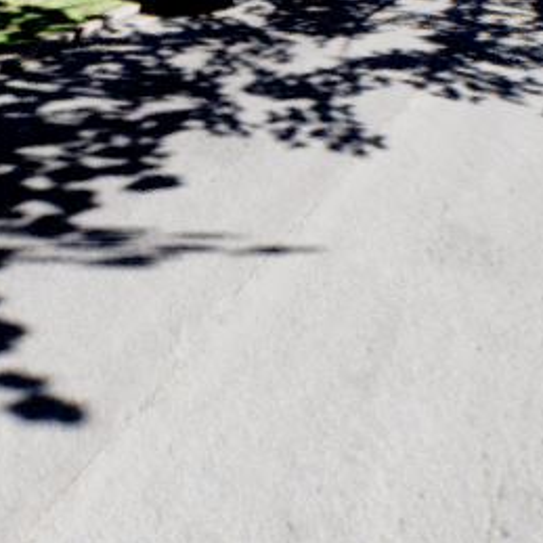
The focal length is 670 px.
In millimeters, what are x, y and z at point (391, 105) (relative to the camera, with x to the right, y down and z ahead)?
(1522, -2161, 8619)

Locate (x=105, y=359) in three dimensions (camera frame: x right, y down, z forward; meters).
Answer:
(-1.21, 0.61, 4.98)

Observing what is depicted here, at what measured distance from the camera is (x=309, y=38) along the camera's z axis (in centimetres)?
996

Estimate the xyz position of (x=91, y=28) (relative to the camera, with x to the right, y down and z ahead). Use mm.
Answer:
(-2611, -3520, 9050)

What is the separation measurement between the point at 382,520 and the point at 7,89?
20.1 ft

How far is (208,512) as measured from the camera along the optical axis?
4332 mm

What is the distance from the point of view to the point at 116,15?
9.45 meters

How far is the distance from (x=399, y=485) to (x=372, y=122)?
4717 millimetres

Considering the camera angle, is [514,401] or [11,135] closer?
[514,401]

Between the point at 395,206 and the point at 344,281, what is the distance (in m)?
1.35

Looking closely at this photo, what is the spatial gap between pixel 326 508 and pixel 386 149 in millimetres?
4426

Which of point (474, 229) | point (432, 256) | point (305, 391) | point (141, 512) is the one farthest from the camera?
point (474, 229)

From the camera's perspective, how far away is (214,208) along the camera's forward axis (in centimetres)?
648

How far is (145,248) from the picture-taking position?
19.4ft

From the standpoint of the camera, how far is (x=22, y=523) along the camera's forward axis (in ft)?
13.3

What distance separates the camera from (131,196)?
6.42 metres

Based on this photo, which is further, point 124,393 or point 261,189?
point 261,189

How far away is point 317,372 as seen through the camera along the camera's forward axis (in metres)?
5.25

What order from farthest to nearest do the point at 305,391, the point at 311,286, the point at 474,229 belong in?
the point at 474,229 > the point at 311,286 > the point at 305,391

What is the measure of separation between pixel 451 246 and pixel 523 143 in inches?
99.7

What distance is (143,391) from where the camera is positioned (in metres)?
4.85

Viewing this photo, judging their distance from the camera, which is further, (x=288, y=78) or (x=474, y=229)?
(x=288, y=78)

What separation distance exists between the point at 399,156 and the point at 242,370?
3.67 m
